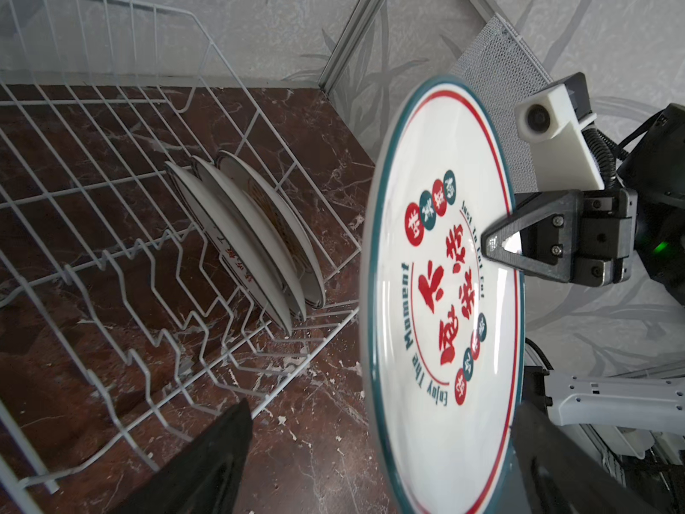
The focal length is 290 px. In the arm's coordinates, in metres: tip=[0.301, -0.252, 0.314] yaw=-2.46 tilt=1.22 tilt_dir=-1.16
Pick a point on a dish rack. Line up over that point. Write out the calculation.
Dish rack: pixel (184, 347)
Where the gripper would land: (379, 423)
Gap right in the picture ≈ -0.052 m
Gap up in the picture ≈ 0.109 m
Picture right, in the arm's axes = (cos(yaw), sin(yaw)) = (cos(-2.46), sin(-2.46)) = (-0.777, -0.630)
Picture up, in the arm's axes = (-sin(yaw), cos(yaw)) = (0.630, -0.777)
Move = gap right × picture right + gap up × picture up = -0.052 × (-0.777, -0.630) + 0.109 × (0.630, -0.777) = (0.109, -0.052) m
Goal = tip + move = (0.301, -0.252) + (0.109, -0.052) = (0.410, -0.304) m
Distance to move = √(0.109² + (-0.052)²) = 0.121 m
Lined up before moving (within 0.02 m)? 0.121 ≥ 0.02, so no
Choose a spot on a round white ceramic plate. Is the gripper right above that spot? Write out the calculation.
Round white ceramic plate: pixel (224, 188)
Where the gripper would land: (379, 423)
Gap right in the picture ≈ -0.073 m
Gap up in the picture ≈ 0.171 m
Picture right, in the arm's axes = (cos(yaw), sin(yaw)) = (cos(-2.46), sin(-2.46)) = (-0.777, -0.630)
Picture up, in the arm's axes = (-sin(yaw), cos(yaw)) = (0.630, -0.777)
Move = gap right × picture right + gap up × picture up = -0.073 × (-0.777, -0.630) + 0.171 × (0.630, -0.777) = (0.164, -0.087) m
Goal = tip + move = (0.301, -0.252) + (0.164, -0.087) = (0.465, -0.339) m
Distance to move = √(0.164² + (-0.087)²) = 0.186 m
Lined up (within 0.02 m)? 0.186 ≥ 0.02, so no
